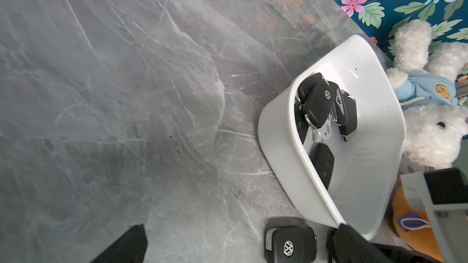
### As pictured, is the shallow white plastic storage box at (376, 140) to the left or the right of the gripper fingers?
right

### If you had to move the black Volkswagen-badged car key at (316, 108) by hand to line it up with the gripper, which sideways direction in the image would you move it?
left

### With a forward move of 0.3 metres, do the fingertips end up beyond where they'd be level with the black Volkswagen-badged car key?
yes

